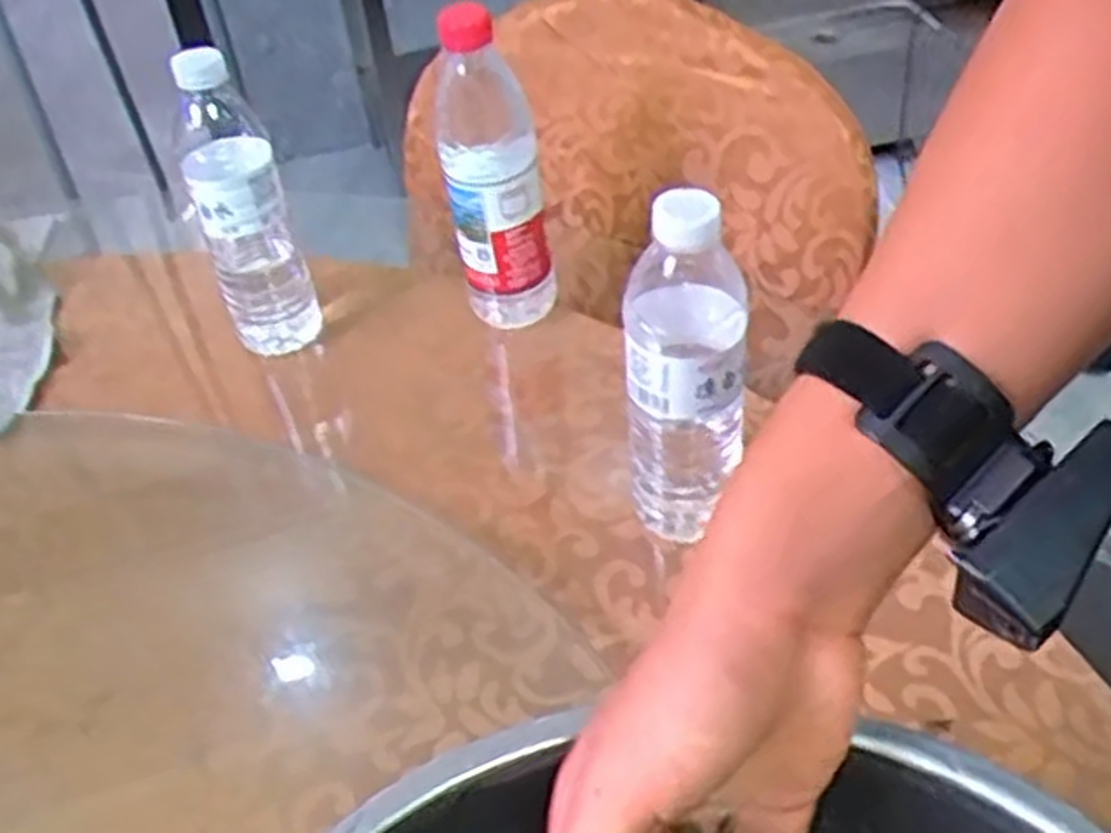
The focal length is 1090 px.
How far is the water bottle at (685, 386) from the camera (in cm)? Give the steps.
Edge pixels: (685, 186), (685, 542)
Real size ≈ 19.0 cm
Size in the image = 542 − 186 = 356 px
Depth = focal length × real size ÷ size in the image = 1090 × 19.0 ÷ 356 = 58.2 cm
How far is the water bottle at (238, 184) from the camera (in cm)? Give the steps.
Edge pixels: (190, 49), (284, 354)
Real size ≈ 21.8 cm
Size in the image = √((284 − 190)² + (354 − 49)²) = 319 px
Depth = focal length × real size ÷ size in the image = 1090 × 21.8 ÷ 319 = 74.5 cm
